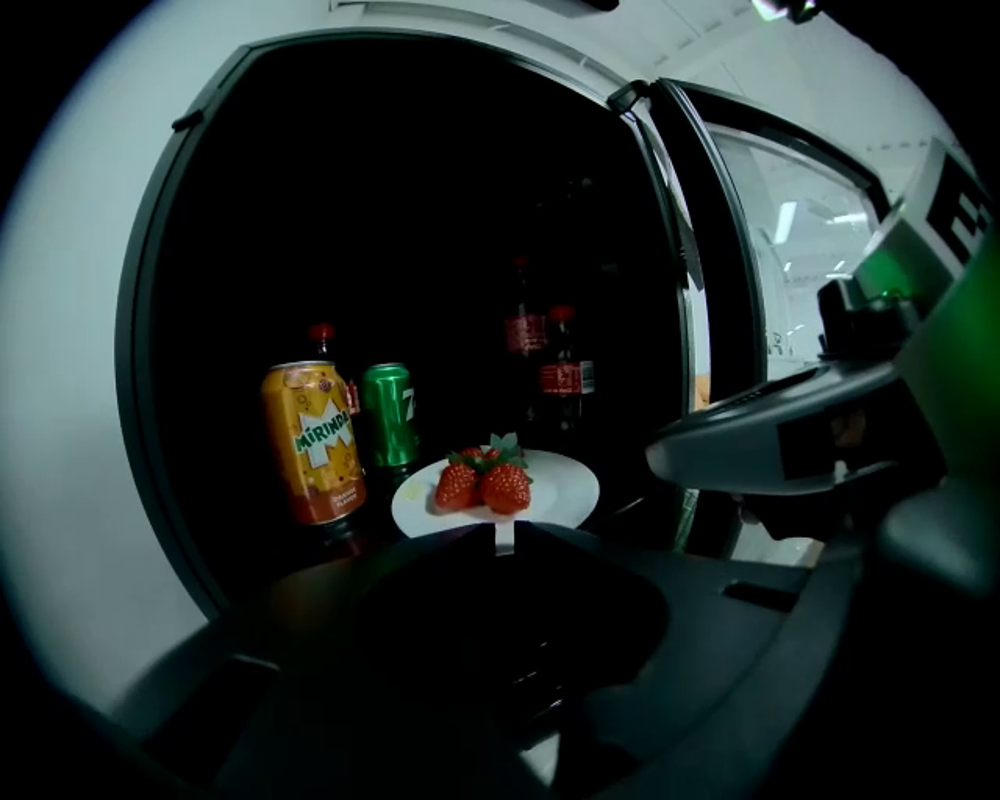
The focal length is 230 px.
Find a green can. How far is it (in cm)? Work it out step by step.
Pixel: (389, 413)
Edges: (365, 418), (415, 413)
Apparent size = √((415 − 365)² + (418 − 413)²) = 50 px
Actual size ≈ 5.0 cm
Depth = focal length × actual size / apparent size = 230 × 5.0 / 50 = 23.0 cm
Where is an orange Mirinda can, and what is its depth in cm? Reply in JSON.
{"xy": [314, 444], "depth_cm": 11.8}
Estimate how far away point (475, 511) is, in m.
0.14
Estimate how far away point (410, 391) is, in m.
0.23
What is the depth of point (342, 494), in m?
0.13
